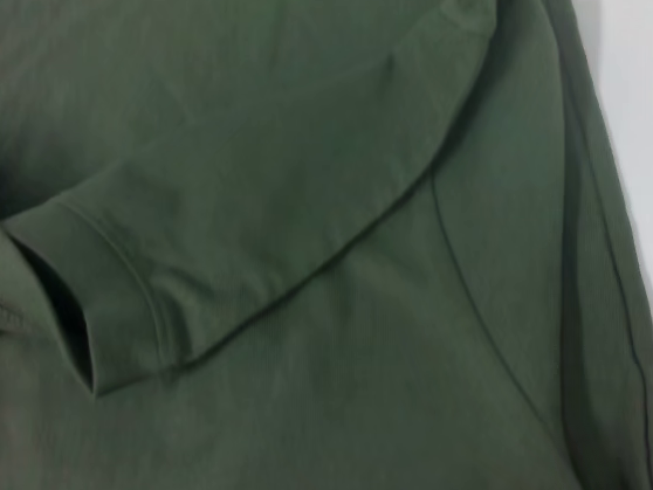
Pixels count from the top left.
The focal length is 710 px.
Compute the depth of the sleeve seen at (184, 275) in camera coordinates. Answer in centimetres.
25.0 cm.
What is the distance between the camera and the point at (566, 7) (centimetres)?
25.1 cm.
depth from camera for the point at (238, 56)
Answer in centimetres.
30.5 cm.
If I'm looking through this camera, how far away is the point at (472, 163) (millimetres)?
234 mm.
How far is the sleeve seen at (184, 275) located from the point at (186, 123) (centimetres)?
8.2 cm.
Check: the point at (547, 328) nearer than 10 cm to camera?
Nope.
